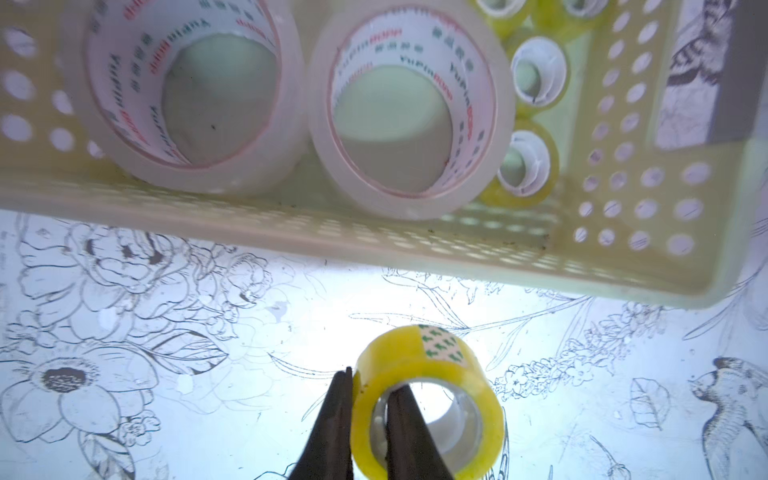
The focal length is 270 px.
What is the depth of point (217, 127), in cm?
15.5
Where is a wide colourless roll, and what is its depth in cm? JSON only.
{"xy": [124, 41], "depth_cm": 12.6}
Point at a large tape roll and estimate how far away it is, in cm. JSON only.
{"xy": [430, 37], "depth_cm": 13.4}
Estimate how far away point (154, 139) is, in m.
0.137
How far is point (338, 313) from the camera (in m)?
0.173
